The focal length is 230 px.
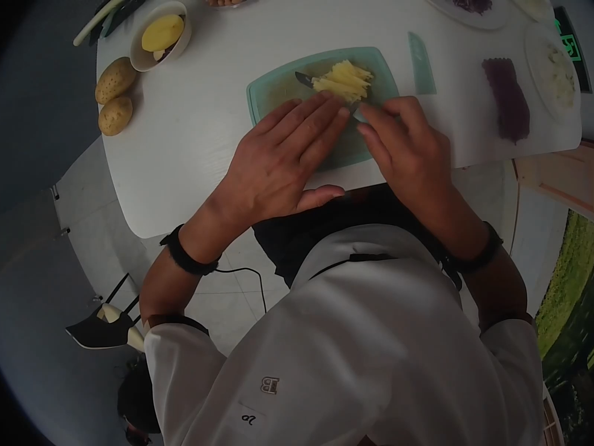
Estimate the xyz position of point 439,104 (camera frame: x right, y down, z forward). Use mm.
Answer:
(181, -152, 222)

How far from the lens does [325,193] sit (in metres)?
0.23

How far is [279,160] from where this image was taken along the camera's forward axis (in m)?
0.21

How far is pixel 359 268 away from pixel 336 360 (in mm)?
127

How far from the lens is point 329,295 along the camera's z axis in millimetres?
270

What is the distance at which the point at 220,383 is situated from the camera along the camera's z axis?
0.20m

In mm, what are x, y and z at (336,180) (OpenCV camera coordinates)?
(50, -54, 286)

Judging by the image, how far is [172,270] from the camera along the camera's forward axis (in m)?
0.25

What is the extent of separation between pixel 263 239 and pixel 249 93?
1.187ft

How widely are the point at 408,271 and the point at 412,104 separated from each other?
7.66 inches

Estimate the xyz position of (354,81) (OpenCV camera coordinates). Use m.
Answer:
(0.063, -0.161, 0.219)

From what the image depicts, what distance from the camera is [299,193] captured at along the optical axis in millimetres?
235

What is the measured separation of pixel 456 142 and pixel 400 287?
205 millimetres

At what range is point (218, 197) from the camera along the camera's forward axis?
23.7cm

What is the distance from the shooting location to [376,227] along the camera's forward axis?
1.245ft

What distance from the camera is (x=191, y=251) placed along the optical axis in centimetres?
24.5

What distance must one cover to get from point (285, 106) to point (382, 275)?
8.67 inches
